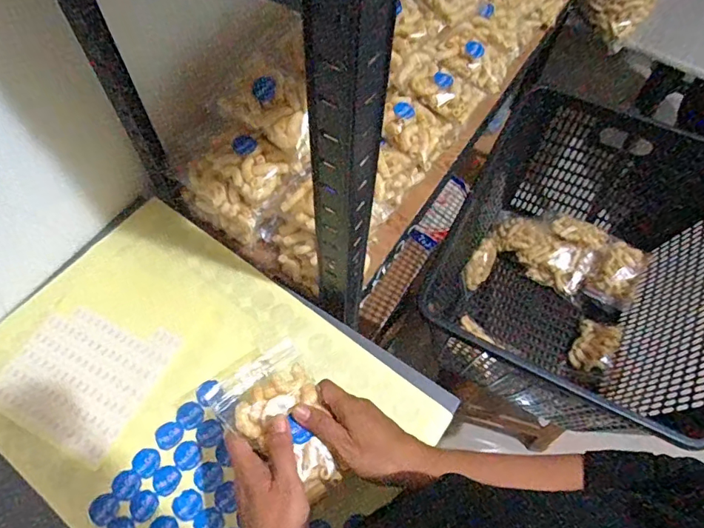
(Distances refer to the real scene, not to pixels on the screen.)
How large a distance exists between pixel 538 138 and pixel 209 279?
739 millimetres

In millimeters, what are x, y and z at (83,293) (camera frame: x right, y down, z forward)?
(-324, 36, 568)

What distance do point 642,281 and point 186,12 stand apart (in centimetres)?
91.2

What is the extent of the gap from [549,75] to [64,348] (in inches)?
40.16

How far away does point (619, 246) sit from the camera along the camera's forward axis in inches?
37.26

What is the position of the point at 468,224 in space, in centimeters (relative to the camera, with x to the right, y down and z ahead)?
(23.2, -7.9, 95.4)

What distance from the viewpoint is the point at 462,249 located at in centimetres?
96.5

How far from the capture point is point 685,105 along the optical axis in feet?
4.300

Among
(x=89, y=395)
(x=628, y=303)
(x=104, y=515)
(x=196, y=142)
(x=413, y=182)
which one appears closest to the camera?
(x=104, y=515)

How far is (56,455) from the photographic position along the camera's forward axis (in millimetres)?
477

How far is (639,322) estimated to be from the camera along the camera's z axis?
905mm

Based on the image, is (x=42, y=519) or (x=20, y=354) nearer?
(x=42, y=519)

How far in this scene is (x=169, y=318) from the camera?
554 mm

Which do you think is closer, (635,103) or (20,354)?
(20,354)

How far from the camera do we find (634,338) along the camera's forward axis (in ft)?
2.914

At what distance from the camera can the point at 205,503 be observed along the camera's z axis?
0.467 metres

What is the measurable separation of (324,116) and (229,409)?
0.874ft

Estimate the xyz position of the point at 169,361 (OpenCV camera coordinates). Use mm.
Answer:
(-206, 111, 532)

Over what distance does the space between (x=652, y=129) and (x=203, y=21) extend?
32.33 inches

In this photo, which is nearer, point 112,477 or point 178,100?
point 112,477

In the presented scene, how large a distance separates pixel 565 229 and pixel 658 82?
1.288 ft

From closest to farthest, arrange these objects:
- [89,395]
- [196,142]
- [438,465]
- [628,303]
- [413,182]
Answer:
[438,465] < [89,395] < [196,142] < [413,182] < [628,303]

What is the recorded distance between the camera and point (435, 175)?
0.699 m
